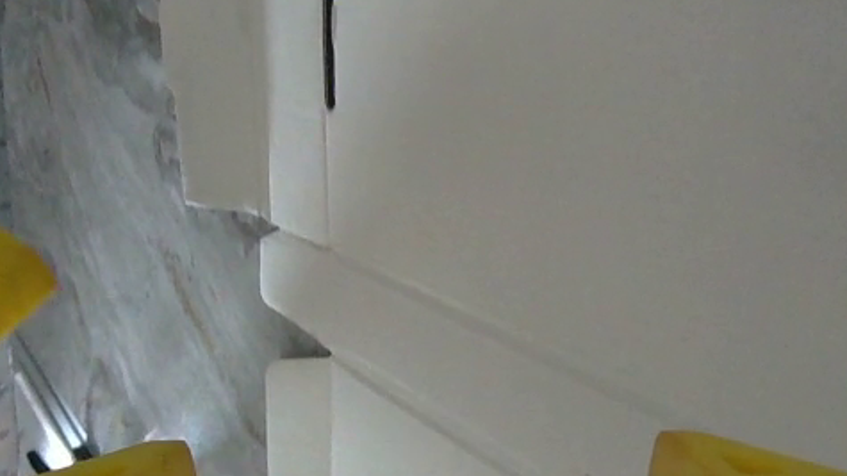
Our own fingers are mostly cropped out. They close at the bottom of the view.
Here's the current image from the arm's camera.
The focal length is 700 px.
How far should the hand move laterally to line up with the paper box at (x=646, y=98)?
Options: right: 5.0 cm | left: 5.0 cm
right: 5.0 cm

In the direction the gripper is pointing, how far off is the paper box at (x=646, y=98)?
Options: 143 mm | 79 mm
79 mm

